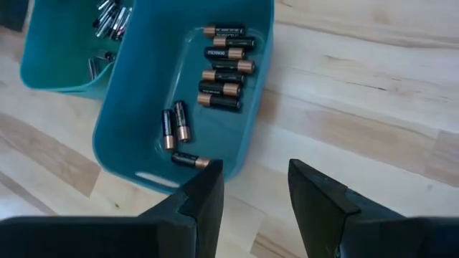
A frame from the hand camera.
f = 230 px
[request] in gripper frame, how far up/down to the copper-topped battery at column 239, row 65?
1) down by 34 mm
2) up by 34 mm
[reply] 2
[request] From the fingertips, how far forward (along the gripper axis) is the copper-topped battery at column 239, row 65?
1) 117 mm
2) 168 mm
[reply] 2
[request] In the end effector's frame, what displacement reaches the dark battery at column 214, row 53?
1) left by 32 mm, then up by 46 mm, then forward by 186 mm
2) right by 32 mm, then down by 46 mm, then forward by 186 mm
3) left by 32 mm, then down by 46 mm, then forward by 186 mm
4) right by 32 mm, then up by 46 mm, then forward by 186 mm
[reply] 1
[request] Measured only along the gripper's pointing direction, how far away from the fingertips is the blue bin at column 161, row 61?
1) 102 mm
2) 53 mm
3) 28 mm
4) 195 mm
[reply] 4
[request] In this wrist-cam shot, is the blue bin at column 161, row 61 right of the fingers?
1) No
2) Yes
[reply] 1
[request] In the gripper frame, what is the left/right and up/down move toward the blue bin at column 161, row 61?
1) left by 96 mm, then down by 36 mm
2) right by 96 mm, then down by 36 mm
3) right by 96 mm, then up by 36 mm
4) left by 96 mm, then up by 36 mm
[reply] 4
